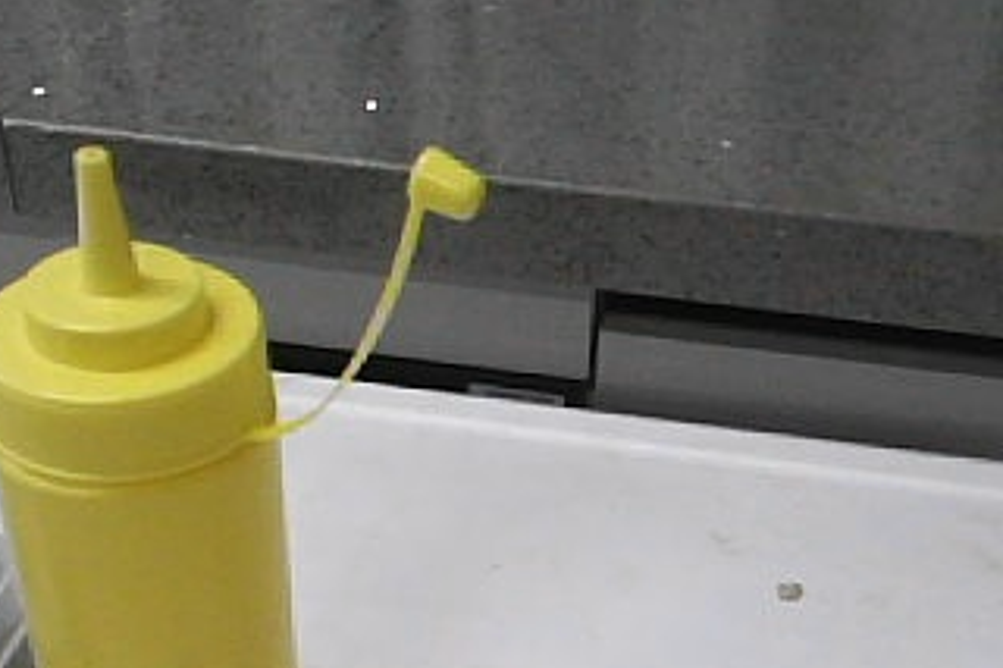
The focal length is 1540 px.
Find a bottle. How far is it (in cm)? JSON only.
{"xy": [123, 384], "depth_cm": 30.6}
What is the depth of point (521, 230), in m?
0.550
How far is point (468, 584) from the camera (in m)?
0.514
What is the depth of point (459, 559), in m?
0.524
